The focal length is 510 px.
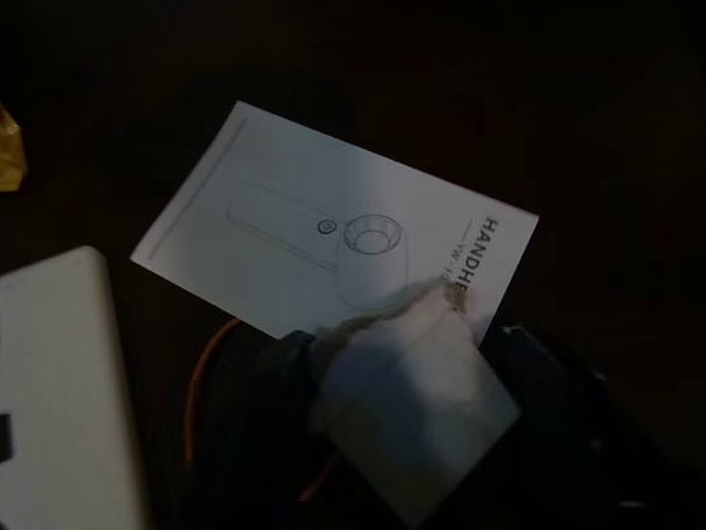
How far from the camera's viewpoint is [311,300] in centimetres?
12.1

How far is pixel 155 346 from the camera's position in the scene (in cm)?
11.9

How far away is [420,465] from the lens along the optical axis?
9.3cm

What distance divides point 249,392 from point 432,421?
33 mm

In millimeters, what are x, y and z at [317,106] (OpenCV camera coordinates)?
(-10, -45, 146)

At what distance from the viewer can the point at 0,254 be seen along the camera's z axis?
0.445 ft

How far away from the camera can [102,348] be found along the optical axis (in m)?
0.116

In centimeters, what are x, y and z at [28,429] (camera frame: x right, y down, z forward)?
(-7.0, 3.6, 10.9)

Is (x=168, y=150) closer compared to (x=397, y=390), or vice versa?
(x=397, y=390)

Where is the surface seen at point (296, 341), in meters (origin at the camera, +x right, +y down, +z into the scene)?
(-0.011, 0.015, 0.097)

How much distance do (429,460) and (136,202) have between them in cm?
10.1

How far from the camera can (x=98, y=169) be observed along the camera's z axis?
145 millimetres

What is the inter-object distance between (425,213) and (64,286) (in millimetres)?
89

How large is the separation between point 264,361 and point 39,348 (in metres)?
0.060

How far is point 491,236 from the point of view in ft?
0.402

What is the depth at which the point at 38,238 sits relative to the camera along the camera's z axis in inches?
5.41

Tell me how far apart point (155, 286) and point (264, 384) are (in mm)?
52

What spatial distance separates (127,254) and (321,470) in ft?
0.247

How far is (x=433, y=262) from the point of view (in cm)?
12.1
